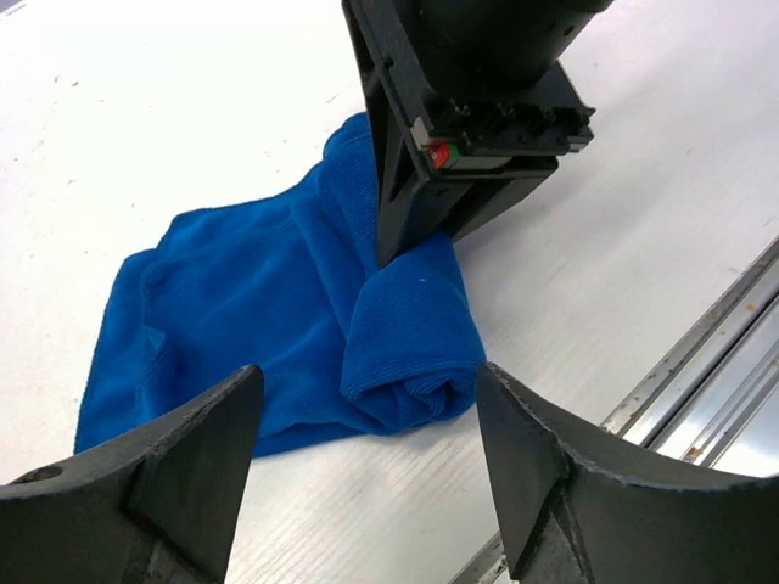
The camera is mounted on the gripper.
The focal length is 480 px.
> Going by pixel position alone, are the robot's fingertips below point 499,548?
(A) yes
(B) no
(B) no
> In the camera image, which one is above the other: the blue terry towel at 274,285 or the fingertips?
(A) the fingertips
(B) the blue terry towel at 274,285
(B) the blue terry towel at 274,285
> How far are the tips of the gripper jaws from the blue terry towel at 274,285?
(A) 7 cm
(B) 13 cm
(B) 13 cm
